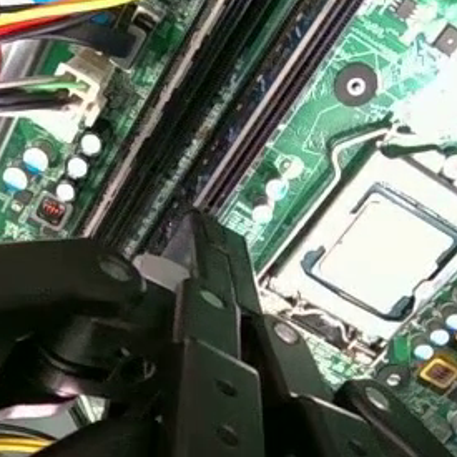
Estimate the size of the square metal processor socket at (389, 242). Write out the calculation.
Physical size ≈ 5.4 cm
Endpoints: (331, 314), (441, 179)
Size in pixels = sqrt((441 - 331)^2 + (314 - 179)^2) = 174 px
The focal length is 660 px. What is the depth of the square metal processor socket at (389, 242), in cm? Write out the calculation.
Distance = focal length * physical size / size in pixels = 660 * 5.4 / 174 = 20.5 cm
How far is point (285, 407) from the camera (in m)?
0.107
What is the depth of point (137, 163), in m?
0.196
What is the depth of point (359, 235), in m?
0.203
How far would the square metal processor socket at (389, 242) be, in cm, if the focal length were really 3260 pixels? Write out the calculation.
Distance = focal length * physical size / size in pixels = 3260 * 5.4 / 174 = 101.2 cm
